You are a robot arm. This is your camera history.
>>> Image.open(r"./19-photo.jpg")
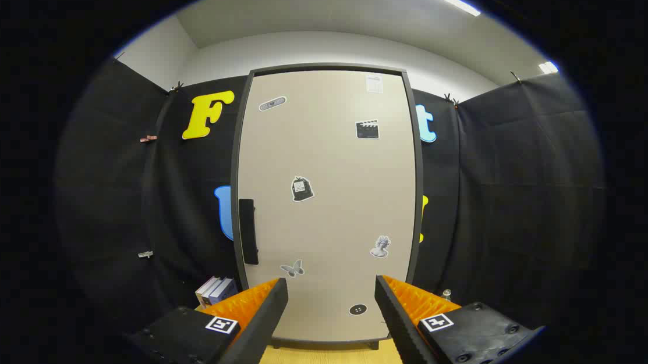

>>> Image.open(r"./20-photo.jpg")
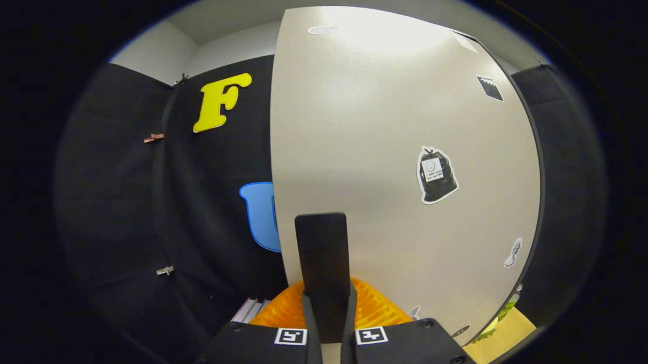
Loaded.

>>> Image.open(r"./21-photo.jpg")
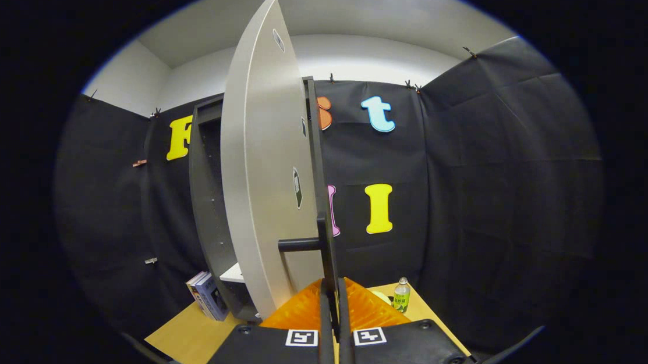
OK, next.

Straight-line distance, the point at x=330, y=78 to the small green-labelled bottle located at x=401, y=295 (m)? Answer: approx. 1.267 m
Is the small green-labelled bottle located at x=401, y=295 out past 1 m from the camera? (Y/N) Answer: N
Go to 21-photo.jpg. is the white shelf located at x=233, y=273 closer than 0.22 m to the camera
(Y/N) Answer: N
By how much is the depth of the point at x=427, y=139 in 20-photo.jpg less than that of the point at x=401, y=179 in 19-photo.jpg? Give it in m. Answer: 0.186 m
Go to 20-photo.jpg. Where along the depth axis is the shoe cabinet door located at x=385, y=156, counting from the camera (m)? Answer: approx. 0.171 m
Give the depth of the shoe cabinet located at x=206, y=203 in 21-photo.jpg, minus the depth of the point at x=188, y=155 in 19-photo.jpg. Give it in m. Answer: -0.292 m
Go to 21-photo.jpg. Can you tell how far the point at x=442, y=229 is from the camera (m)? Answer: approx. 0.856 m
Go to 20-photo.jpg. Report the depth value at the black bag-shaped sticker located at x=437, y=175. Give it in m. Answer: approx. 0.167 m
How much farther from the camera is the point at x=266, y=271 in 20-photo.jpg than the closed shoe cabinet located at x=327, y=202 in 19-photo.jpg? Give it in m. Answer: 0.274 m
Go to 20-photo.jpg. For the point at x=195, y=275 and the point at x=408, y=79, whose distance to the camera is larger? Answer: the point at x=195, y=275
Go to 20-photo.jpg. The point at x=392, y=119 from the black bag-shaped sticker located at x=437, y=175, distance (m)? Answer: approx. 0.078 m
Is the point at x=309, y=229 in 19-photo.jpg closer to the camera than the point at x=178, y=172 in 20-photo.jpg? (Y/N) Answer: Y
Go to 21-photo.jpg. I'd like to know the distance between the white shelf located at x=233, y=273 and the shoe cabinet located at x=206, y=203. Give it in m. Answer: approx. 0.265 m
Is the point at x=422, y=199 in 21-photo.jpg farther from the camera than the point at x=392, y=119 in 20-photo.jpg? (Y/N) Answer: Y
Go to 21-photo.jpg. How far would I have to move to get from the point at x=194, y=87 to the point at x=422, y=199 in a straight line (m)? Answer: approx. 1.699 m
